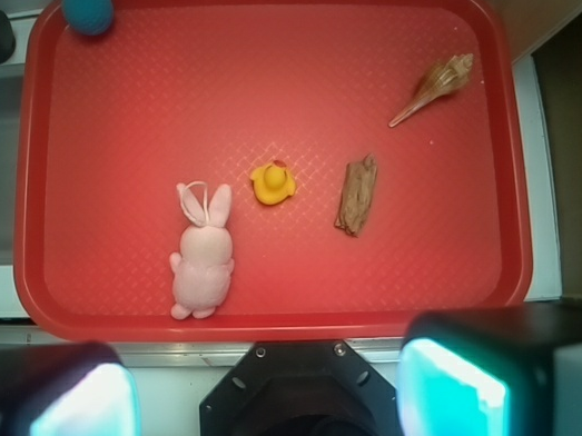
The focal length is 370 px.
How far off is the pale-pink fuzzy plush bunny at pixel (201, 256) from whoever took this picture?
Around 24.7cm.

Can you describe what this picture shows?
A red tray seen from above holds a pink plush bunny, a yellow rubber duck, a piece of brown wood or bark, a spiral seashell and a blue ball, with part of a gripper at the bottom edge.

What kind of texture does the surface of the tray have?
A fine raised crisscross pattern

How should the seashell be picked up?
Grip it gently around its wider end, since the narrow tip could snap.

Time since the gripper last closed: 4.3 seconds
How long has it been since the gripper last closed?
It has been 4.3 seconds since the gripper last closed.

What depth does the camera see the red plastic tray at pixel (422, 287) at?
About 29.2cm.

